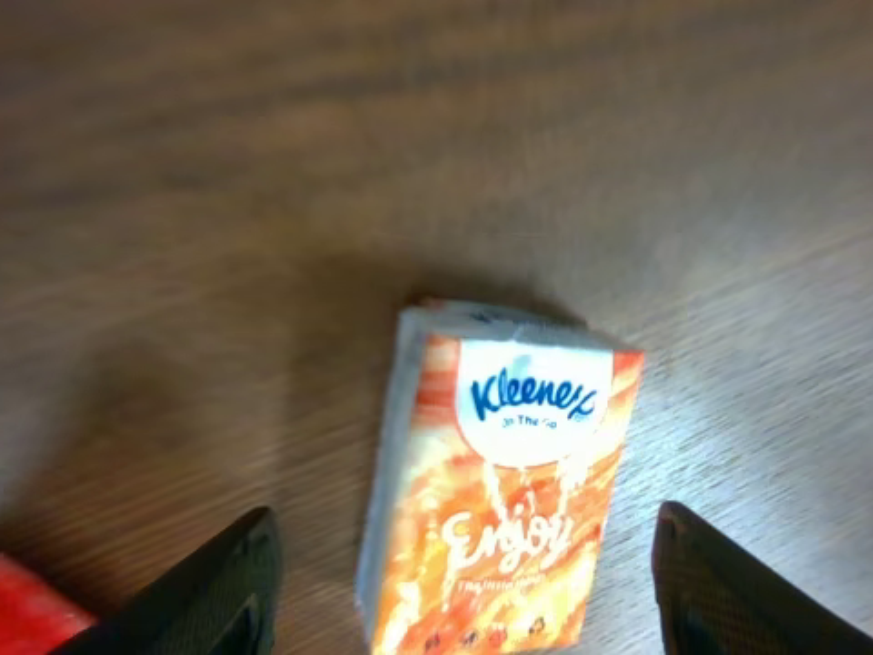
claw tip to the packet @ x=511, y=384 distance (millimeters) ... 31
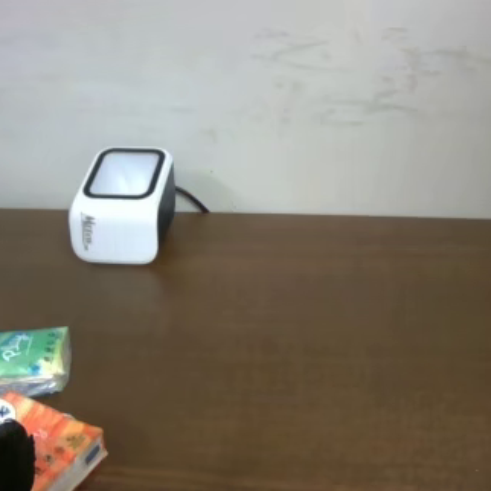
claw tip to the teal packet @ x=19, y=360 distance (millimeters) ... 292
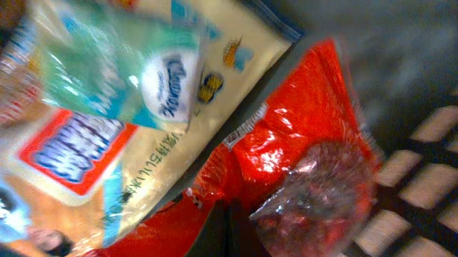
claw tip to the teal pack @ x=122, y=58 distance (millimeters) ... 80
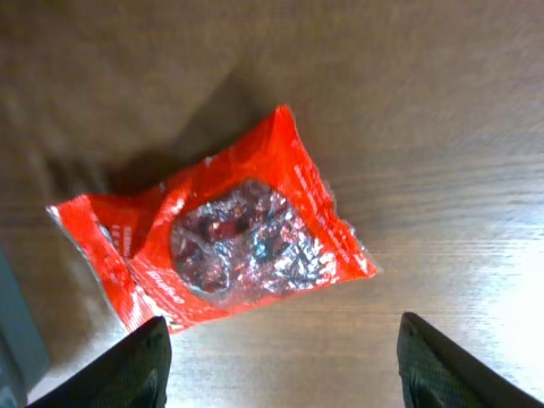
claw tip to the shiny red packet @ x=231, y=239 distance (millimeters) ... 105
